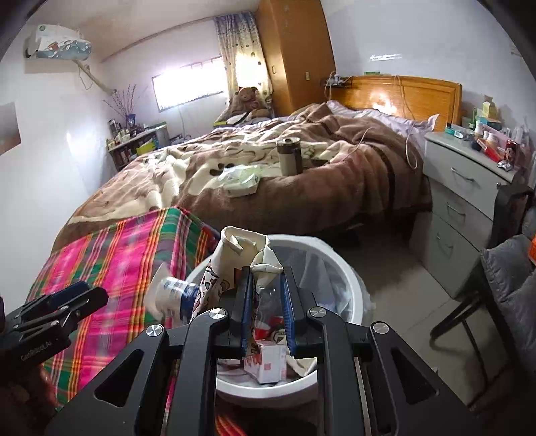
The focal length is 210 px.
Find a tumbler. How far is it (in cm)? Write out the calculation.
Pixel: (290, 156)
Edges: (278, 158), (301, 155)
Size in the image = sqrt((301 - 278)^2 + (158 - 155)^2) = 23 px
Actual size ≈ 7.6 cm
Depth = focal length * actual size / size in the image = 210 * 7.6 / 23 = 69.4 cm
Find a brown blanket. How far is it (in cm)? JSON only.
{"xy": [302, 174], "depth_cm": 63.0}
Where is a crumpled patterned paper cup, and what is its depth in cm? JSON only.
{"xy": [235, 258], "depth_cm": 11.6}
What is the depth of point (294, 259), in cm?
31.5
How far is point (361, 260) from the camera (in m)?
0.856
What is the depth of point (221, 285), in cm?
11.2
